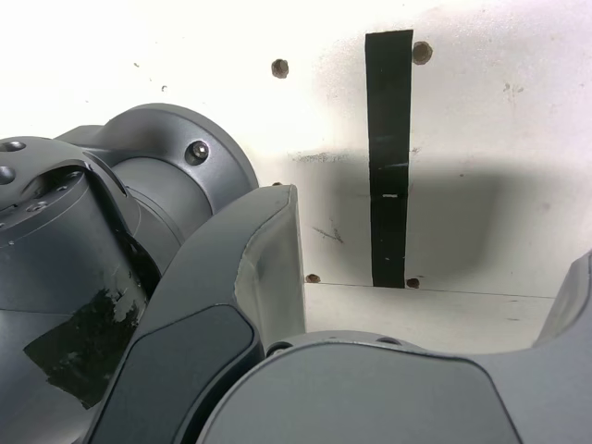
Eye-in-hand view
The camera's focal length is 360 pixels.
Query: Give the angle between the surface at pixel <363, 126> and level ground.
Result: around 0 degrees
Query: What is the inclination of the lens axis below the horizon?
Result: around 53 degrees
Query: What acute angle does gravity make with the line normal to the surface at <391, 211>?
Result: around 0 degrees
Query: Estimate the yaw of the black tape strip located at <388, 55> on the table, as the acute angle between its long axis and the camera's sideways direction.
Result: around 82 degrees
